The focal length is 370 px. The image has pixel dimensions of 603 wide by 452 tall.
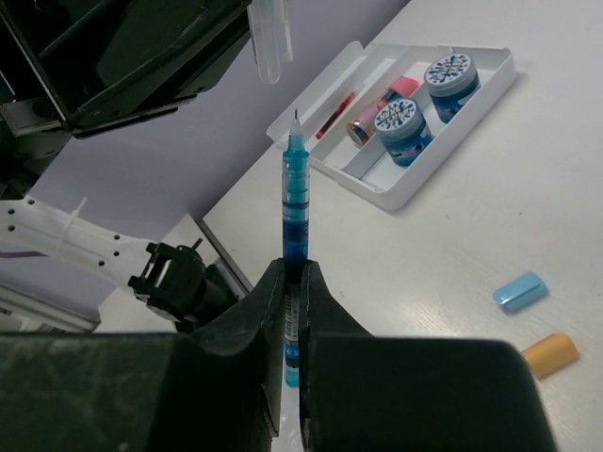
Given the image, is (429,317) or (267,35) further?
(429,317)

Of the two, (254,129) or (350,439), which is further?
(254,129)

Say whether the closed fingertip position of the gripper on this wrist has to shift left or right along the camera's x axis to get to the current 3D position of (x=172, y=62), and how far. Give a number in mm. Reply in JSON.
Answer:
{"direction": "left", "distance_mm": 35}

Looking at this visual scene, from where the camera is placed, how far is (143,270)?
44.7 centimetres

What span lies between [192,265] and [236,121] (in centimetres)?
38.2

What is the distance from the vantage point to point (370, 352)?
0.107ft

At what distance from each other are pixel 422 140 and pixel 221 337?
469 mm

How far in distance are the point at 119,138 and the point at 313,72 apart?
41.7 cm

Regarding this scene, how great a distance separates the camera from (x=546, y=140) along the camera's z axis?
1.399ft

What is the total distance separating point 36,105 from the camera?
129mm

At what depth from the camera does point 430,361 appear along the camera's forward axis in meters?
0.032

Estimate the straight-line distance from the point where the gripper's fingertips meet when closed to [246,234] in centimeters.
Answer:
50.2

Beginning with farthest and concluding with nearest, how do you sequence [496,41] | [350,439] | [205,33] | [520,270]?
1. [496,41]
2. [520,270]
3. [205,33]
4. [350,439]

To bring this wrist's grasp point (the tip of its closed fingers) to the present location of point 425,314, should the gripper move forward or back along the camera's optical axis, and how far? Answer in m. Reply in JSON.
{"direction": "forward", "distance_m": 0.241}

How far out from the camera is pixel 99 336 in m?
0.034

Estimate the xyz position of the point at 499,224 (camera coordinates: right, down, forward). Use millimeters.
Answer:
(207, 1, 401)

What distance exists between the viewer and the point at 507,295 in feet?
1.127

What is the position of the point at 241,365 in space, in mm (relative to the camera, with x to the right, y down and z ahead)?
(-8, 18, 46)

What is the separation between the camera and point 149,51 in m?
0.110

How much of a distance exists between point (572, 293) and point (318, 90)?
584mm

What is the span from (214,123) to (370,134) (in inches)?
13.12

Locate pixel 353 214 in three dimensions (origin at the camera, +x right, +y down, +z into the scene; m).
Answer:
(0.063, -0.013, 0.530)

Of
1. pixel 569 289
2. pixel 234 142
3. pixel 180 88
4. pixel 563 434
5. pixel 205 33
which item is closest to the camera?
pixel 205 33

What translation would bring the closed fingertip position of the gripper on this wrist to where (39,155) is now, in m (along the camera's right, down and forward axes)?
(-0.164, -0.061, 0.080)

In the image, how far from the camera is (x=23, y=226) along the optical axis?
40.9 cm

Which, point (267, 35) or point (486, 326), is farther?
point (486, 326)

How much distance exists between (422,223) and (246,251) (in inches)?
11.59
